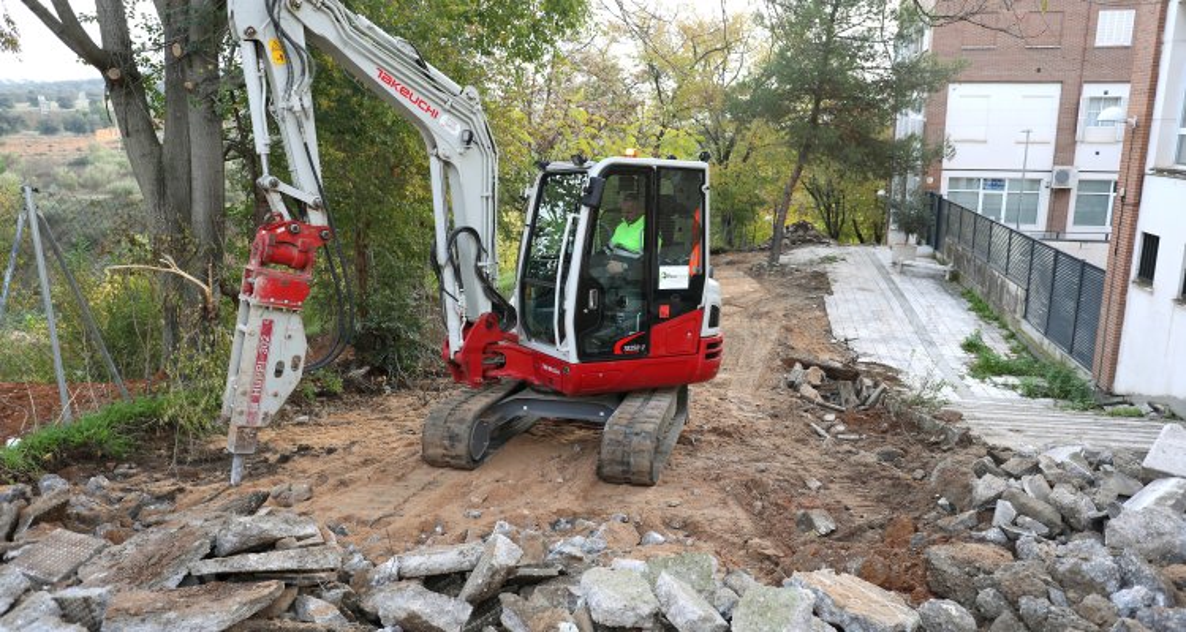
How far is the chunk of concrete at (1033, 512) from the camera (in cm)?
582.0
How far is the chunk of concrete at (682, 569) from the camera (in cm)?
495.9
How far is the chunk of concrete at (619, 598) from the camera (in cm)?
455.5
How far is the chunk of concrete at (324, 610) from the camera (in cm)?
458.6
